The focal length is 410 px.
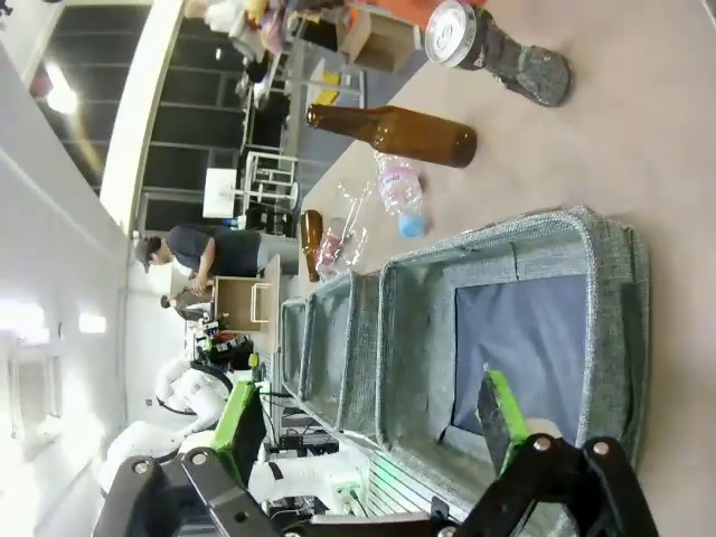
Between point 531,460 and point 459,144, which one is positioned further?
point 459,144

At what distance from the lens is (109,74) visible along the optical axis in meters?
3.772

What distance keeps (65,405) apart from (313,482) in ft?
11.140

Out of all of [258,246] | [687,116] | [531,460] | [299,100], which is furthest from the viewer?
[299,100]

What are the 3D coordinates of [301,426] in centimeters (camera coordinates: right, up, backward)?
(-37.5, -96.7, -249.8)

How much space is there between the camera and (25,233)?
2.466 metres

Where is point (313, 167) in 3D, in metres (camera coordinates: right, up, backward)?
(-0.537, 1.308, -4.652)

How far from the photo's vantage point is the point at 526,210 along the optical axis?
1.205 ft

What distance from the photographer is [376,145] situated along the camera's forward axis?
0.424 m

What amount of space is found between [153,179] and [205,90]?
1374 millimetres

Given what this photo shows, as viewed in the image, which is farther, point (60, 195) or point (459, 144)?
point (60, 195)

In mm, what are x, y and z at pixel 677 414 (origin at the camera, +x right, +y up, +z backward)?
(215, -92, -202)

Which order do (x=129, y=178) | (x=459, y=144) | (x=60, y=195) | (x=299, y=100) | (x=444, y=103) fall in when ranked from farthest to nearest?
1. (x=299, y=100)
2. (x=129, y=178)
3. (x=60, y=195)
4. (x=444, y=103)
5. (x=459, y=144)

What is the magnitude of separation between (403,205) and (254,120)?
17.602ft

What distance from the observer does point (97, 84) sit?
12.298 ft

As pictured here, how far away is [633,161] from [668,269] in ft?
0.285

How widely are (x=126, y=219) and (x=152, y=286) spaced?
99.1cm

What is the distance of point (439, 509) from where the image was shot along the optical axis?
0.689 m

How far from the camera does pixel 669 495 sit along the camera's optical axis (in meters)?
0.191

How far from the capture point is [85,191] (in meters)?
3.655

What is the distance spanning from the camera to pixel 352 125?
0.405 metres

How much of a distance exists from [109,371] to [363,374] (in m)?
4.910
